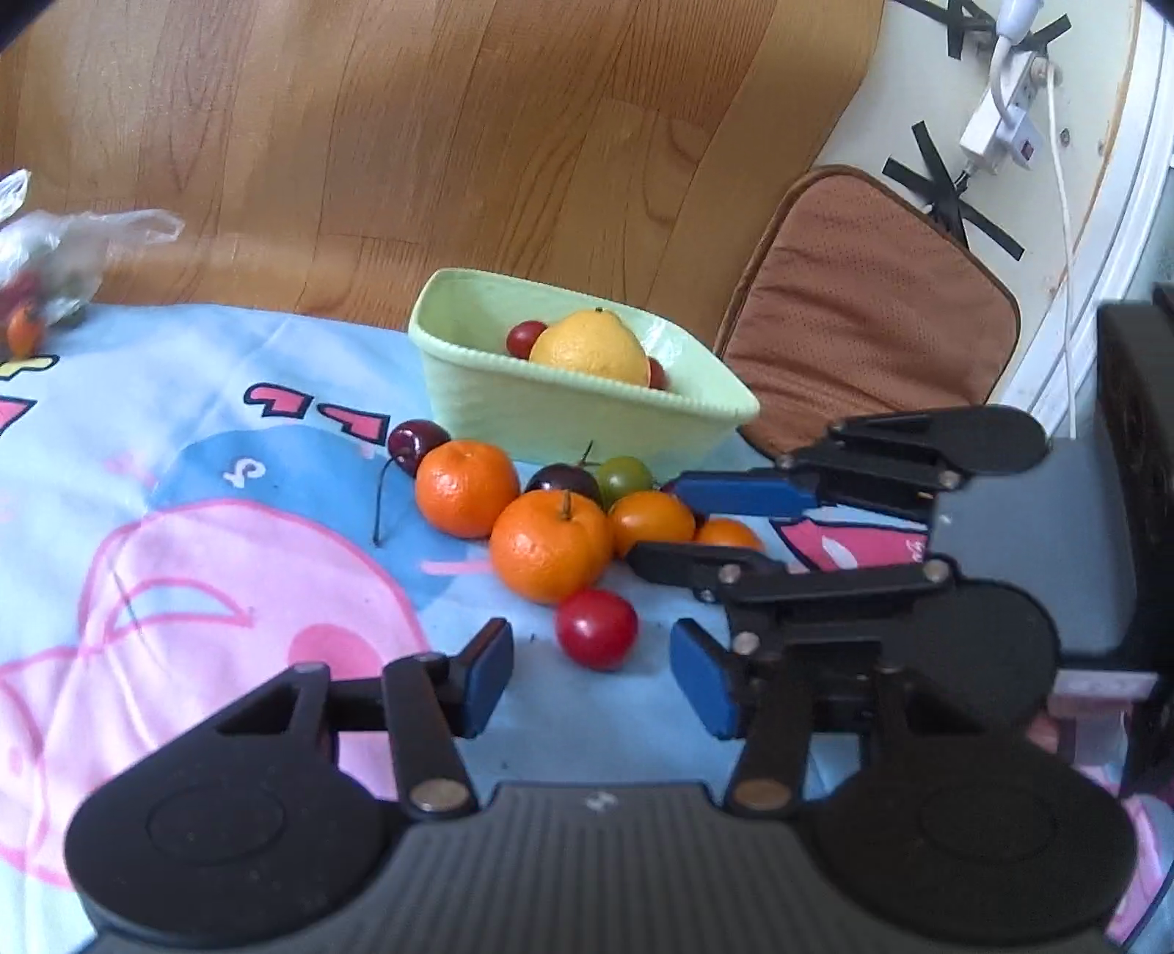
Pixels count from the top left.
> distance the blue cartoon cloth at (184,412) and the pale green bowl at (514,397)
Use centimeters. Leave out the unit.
15.9
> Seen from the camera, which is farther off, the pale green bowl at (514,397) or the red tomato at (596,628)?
pale green bowl
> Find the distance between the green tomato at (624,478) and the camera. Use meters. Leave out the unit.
0.223
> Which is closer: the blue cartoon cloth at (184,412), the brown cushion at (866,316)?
blue cartoon cloth
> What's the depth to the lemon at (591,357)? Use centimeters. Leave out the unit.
26.2
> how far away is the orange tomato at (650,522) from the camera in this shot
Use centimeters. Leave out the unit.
19.5
